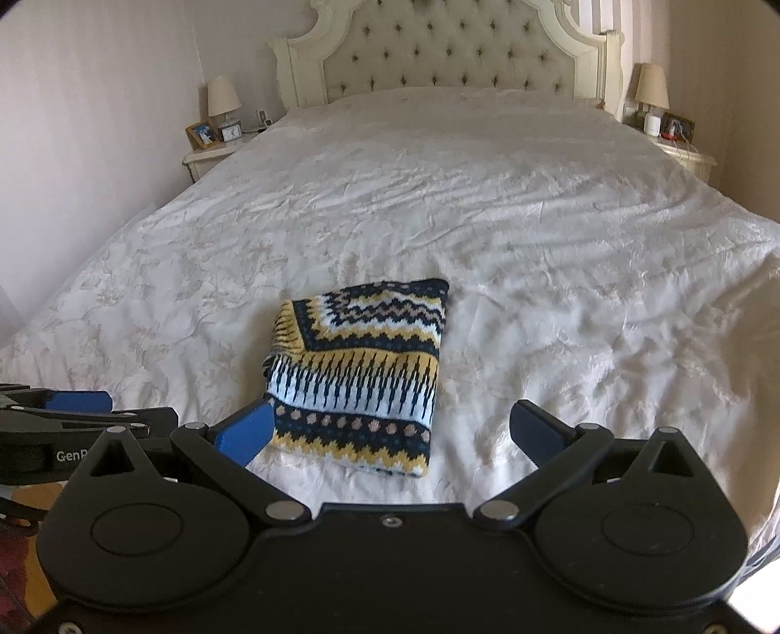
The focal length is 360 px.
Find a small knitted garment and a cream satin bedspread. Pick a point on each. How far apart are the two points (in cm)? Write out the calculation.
Small knitted garment: pixel (350, 366), depth ≈ 36.5 cm
Cream satin bedspread: pixel (615, 293), depth ≈ 48.5 cm
Gap in the image plane ≈ 39.4 cm
Depth gap = 48.5 - 36.5 = 12.0 cm
Straight-line distance = √(gap in the image plane² + depth gap²) = √(39.4² + 12.0²) = 41.2 cm
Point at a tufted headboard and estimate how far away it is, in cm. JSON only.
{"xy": [364, 45], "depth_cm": 127.9}
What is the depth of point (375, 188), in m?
0.77
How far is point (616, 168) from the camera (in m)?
0.80
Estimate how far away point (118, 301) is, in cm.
56.5
